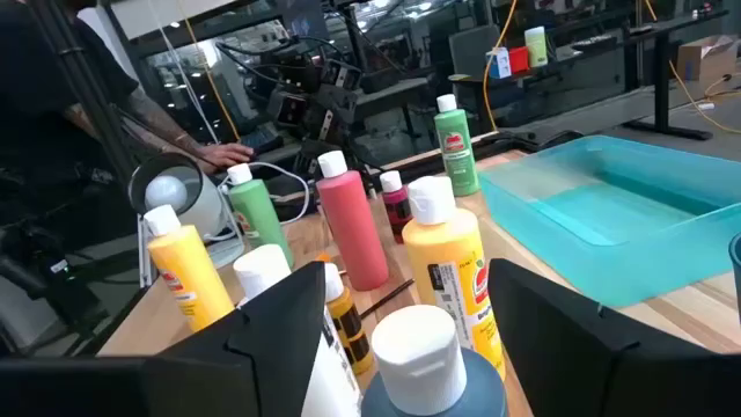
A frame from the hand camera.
**Question:** Picture a shutter sliding down over the image from the top. Which gets covered first: the red bottle located at 395,190 or the white cap located at 415,345?
**Answer:** the red bottle

**Question:** If the pink bottle located at 345,206 slid a bit leftward in the camera's view, would the room between it and the gripper become smaller or larger?
**Answer:** larger

**Question:** If y increases upward from the bottom of the image, is the y of the pink bottle located at 345,206 minus the y of the white cap located at 415,345 negative or positive?
**Answer:** positive

**Question:** Suppose a check flags an error unless the pink bottle located at 345,206 sits left of the gripper from the camera's view. Would the check pass?
**Answer:** yes

